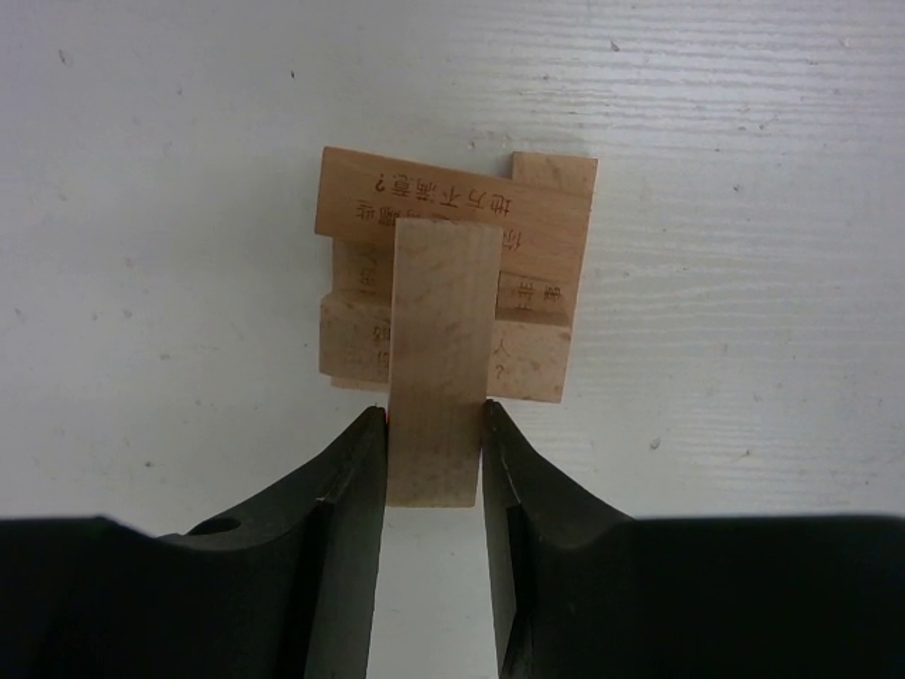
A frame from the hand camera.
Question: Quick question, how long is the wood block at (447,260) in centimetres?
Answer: Somewhere around 7.4 cm.

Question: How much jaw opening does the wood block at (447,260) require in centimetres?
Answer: Somewhere near 2.4 cm.

